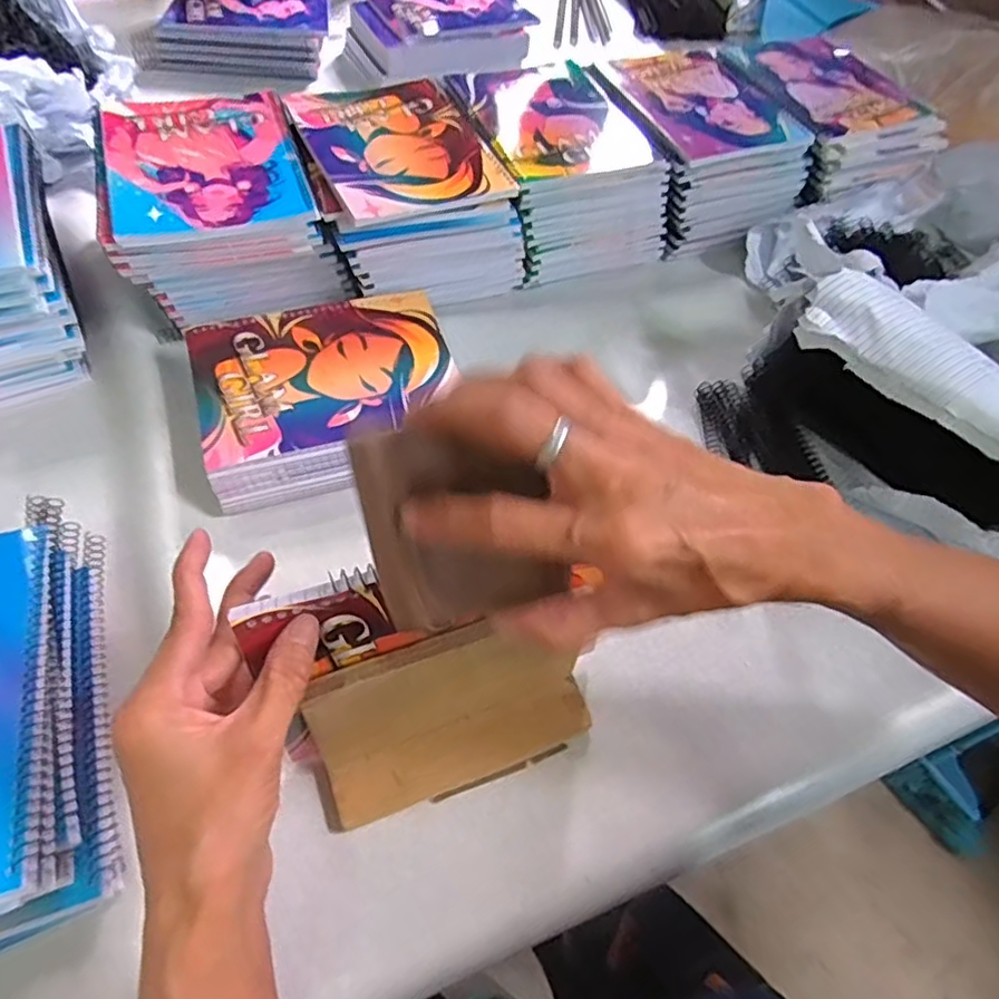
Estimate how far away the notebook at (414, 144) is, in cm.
60.4
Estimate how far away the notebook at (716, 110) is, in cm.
69.8
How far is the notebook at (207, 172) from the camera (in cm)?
56.0
